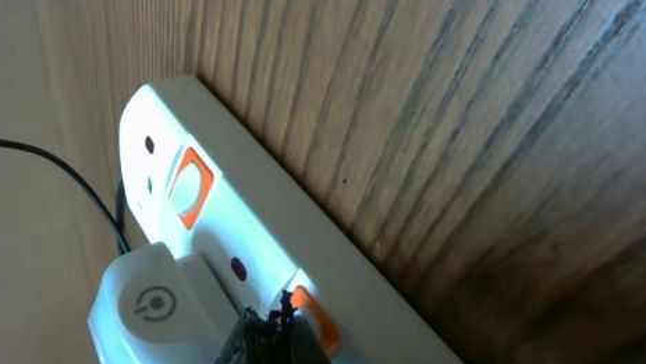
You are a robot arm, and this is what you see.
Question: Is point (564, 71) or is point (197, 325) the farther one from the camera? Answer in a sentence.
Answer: Point (197, 325) sits farther back.

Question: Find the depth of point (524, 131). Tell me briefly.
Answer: Roughly 7.6 centimeters from the viewpoint.

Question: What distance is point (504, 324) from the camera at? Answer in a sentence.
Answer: Its depth is about 9.0 centimeters.

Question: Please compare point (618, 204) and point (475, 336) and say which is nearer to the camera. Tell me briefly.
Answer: Point (618, 204), by the look of it.

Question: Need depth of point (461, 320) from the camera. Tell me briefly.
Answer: 9.8 centimeters from the camera.

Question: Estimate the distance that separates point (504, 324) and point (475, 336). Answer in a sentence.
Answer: The distance is about 0.9 centimeters.

